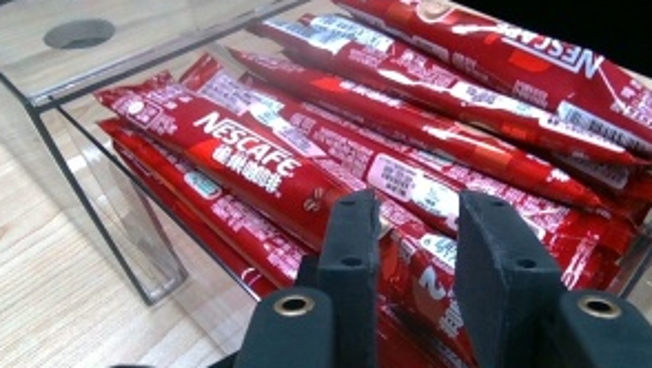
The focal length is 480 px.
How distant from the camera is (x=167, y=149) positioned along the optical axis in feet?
0.504

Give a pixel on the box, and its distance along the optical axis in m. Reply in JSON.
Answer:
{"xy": [100, 176], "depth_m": 0.170}

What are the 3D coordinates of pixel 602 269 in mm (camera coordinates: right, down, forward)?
(73, 22, 120)

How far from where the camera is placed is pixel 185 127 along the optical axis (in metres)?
0.147

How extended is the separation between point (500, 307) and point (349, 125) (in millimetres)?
103

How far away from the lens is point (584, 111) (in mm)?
148

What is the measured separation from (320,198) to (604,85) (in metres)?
0.099

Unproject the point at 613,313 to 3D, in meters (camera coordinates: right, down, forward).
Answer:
(0.040, 0.018, 0.063)

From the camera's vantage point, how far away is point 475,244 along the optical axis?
0.082 m

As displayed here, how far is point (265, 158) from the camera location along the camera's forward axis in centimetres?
13.2

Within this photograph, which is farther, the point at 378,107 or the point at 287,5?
the point at 287,5

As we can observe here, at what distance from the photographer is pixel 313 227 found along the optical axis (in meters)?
0.122

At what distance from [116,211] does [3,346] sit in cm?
8.8

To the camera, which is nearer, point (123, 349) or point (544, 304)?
point (544, 304)

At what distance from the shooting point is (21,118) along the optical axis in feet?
0.544

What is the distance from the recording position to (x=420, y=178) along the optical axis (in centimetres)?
14.1

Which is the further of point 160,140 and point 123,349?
point 123,349
